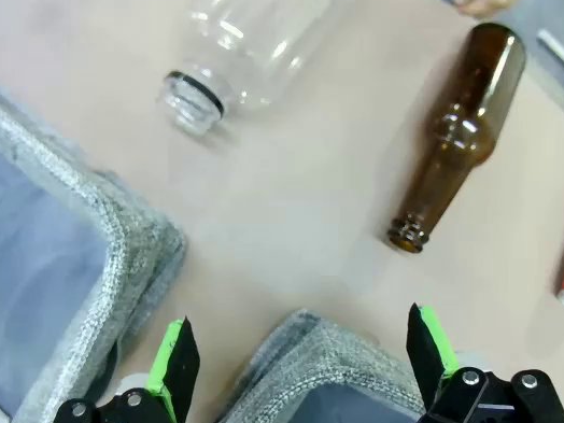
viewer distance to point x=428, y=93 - 28.2 cm
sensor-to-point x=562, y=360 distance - 26.7 cm
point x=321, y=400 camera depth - 23.5 cm
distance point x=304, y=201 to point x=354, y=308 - 7.9 cm
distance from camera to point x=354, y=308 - 25.4 cm
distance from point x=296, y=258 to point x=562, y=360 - 25.8 cm
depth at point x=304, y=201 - 26.0 cm
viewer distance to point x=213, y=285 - 24.5 cm
